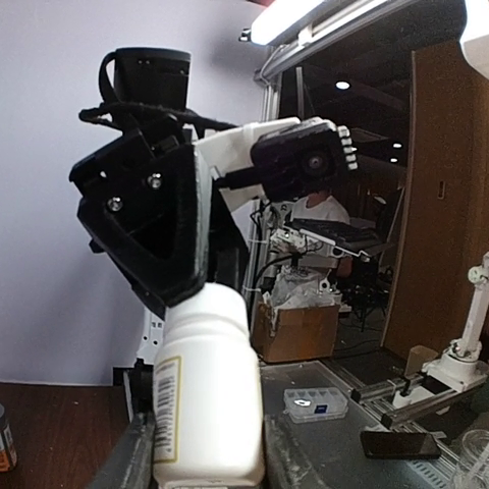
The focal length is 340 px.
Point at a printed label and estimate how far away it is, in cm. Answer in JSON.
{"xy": [167, 372], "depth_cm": 9.1}
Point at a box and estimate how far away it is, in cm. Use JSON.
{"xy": [303, 333], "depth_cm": 87.7}
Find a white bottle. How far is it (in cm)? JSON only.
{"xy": [208, 408], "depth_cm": 8.0}
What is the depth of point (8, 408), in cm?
55.5
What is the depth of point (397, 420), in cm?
58.5
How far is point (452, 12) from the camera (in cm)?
179.4
